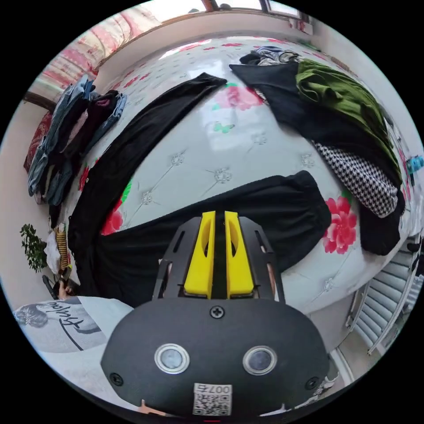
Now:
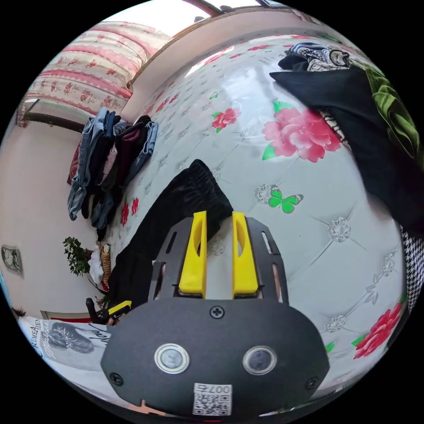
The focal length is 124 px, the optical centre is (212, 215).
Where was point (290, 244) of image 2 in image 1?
[229, 148]
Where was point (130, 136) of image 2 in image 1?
[102, 103]
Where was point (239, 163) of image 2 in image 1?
[197, 113]
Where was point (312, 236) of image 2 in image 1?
[243, 143]
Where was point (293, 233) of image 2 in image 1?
[231, 143]
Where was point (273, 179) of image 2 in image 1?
[218, 120]
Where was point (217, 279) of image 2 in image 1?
[181, 182]
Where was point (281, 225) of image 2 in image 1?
[223, 140]
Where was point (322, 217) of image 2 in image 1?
[248, 135]
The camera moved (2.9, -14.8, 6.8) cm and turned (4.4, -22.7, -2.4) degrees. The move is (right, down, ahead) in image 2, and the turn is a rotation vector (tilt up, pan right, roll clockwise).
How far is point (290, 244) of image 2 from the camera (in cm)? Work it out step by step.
In image 1: (229, 148)
Lens distortion: too large to triangulate
Estimated depth ≈ 13.3 cm
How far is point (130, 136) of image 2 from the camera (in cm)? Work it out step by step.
In image 1: (102, 103)
Lens distortion: too large to triangulate
Estimated depth ≈ 39.7 cm
